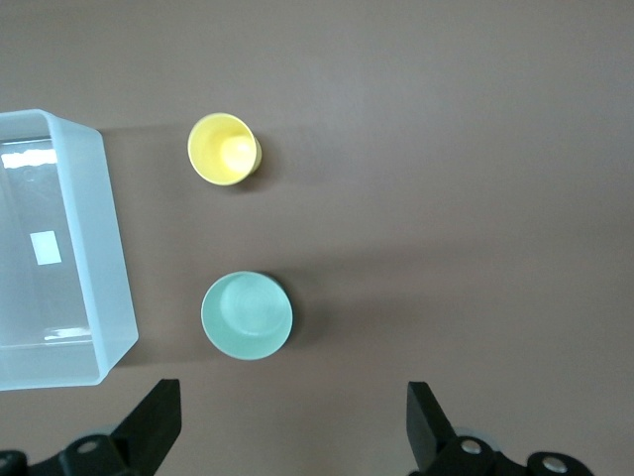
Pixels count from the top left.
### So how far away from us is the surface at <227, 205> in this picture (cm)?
52.2

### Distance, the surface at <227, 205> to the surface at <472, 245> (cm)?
33.4

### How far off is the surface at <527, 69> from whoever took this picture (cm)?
47.1

